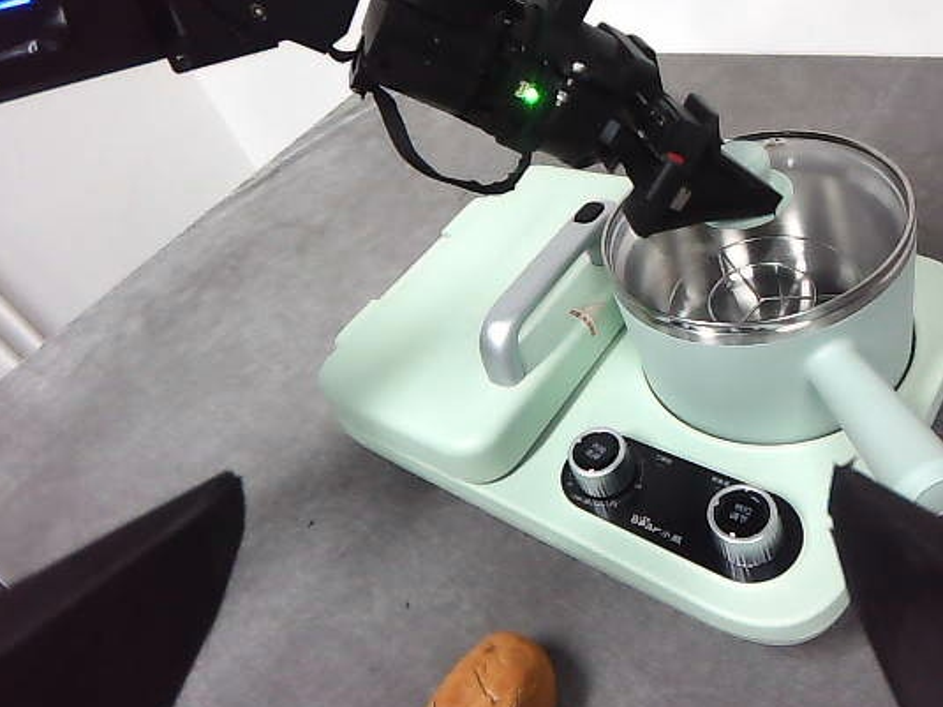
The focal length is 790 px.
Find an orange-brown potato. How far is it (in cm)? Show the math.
Position in the image: (490, 683)
Endpoints: (441, 680), (556, 680)
Span in the image = 556 - 441 = 115 px
Actual span: about 5.7 cm
Depth = focal length * actual span / span in the image = 790 * 5.7 / 115 = 39.2 cm
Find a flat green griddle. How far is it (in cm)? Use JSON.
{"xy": [453, 342], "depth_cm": 51.0}
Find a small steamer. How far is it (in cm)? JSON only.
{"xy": [772, 357], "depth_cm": 37.2}
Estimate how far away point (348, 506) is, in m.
0.555
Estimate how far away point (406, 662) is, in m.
0.458
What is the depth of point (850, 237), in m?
0.424
